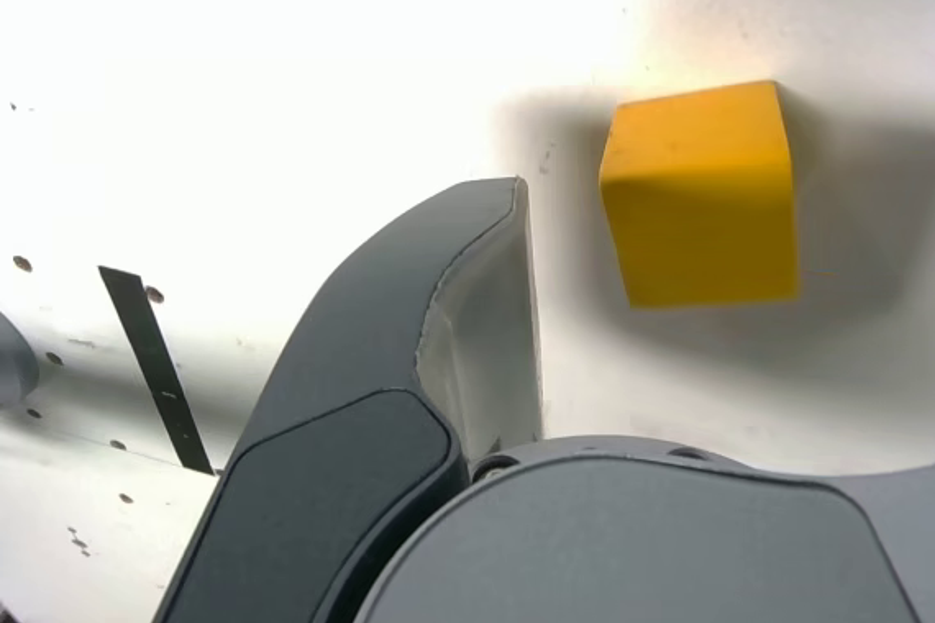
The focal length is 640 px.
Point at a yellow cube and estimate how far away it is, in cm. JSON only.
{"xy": [704, 194], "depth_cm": 13.8}
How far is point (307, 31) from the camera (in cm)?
18.1
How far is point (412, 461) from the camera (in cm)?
6.7
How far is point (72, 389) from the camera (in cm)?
33.5
